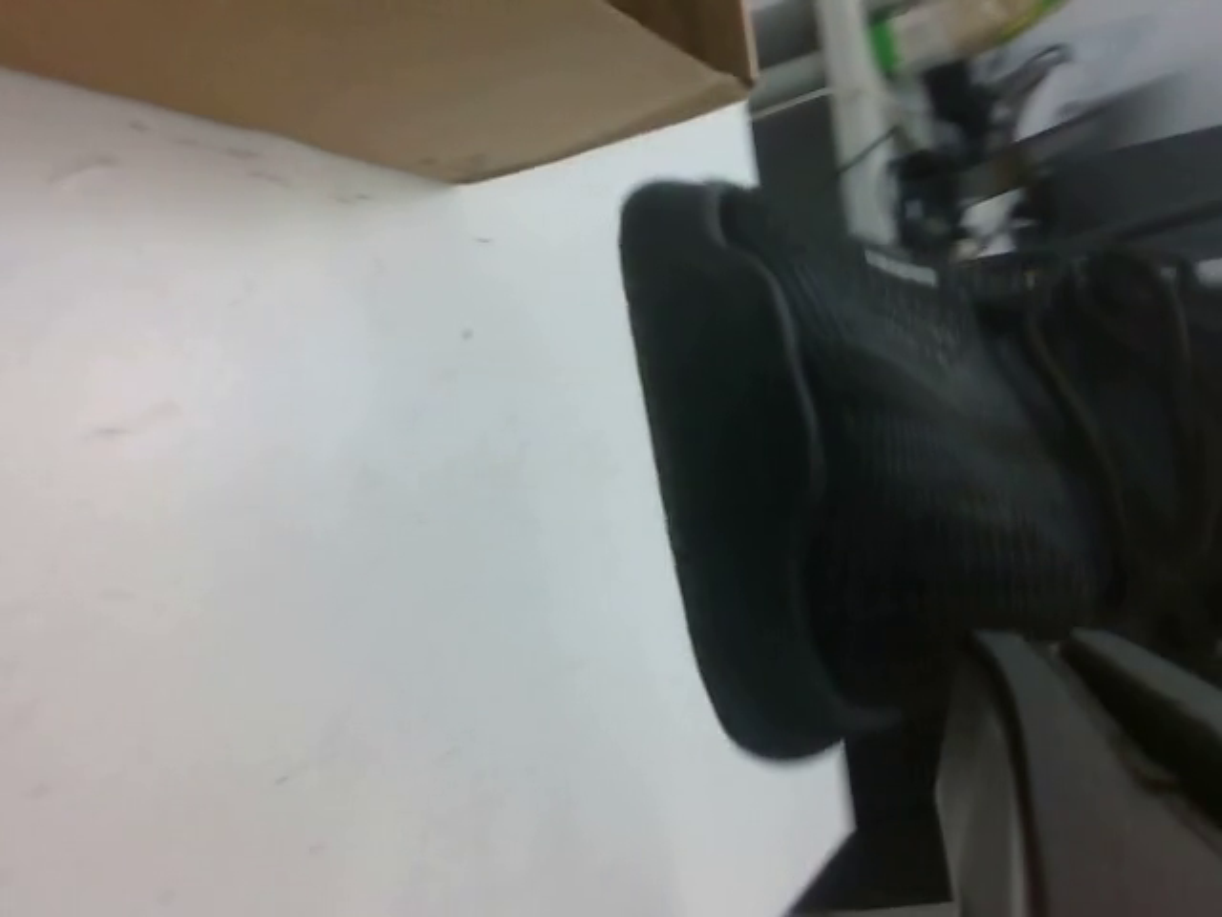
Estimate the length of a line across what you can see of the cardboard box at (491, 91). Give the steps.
Real span: about 20.1 cm
Endpoints: (105, 91), (745, 91)
Span in pixels = 745 - 105 = 640 px
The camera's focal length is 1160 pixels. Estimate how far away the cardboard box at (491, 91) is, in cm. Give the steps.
Distance = focal length * real span / span in pixels = 1160 * 20.1 / 640 = 36.4 cm
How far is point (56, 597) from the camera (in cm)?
27.7
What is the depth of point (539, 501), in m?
0.487
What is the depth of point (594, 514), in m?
0.529
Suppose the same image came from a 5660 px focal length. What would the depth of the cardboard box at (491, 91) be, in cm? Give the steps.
Distance = focal length * real span / span in pixels = 5660 * 20.1 / 640 = 177.8 cm
